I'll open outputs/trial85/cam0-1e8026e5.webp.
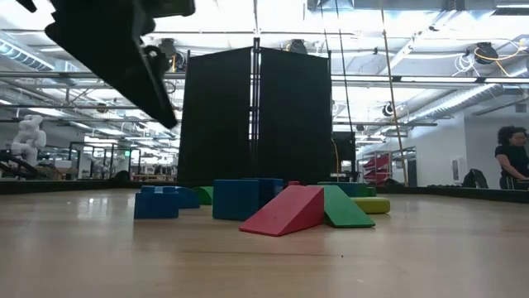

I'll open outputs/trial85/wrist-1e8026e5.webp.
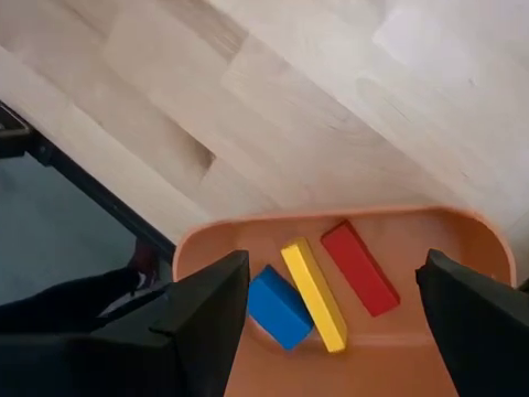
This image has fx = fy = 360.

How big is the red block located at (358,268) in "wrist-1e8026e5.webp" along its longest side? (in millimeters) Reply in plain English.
The overall length of the red block located at (358,268) in "wrist-1e8026e5.webp" works out to 79 millimeters.
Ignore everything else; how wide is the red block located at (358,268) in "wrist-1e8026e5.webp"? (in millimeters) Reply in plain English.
The red block located at (358,268) in "wrist-1e8026e5.webp" measures 27 millimeters across.
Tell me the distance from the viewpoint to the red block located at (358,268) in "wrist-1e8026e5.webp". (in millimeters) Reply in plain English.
In camera coordinates, the red block located at (358,268) in "wrist-1e8026e5.webp" has a depth of 275 millimeters.
